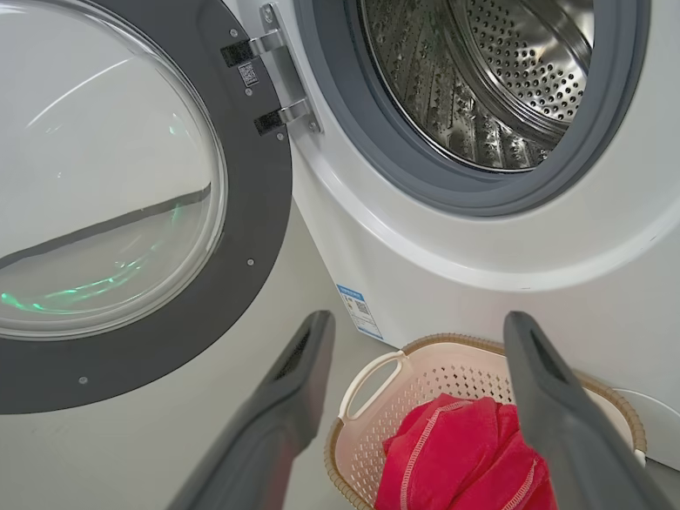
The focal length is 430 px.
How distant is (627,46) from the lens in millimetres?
239

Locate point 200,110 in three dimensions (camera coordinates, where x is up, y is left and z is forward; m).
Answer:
(0.146, 0.139, 0.457)

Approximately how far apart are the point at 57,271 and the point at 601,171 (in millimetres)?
516

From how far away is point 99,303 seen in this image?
501 millimetres

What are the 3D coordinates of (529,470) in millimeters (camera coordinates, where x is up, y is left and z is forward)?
(-188, -164, 350)

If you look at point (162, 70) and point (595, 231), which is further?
point (162, 70)

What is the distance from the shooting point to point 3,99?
0.400 meters

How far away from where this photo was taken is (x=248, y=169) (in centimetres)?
50.2

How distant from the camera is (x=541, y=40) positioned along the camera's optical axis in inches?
22.66

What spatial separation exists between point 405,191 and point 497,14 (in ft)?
1.089

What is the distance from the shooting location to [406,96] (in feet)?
1.748

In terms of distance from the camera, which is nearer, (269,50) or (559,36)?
(269,50)

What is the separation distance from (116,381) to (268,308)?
43.1cm

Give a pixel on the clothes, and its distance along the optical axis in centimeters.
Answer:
(449,473), 36.5 centimeters

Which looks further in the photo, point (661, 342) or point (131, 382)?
point (131, 382)

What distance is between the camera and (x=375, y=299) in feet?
2.120

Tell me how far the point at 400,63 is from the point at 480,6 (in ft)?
0.562

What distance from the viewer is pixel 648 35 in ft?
0.752
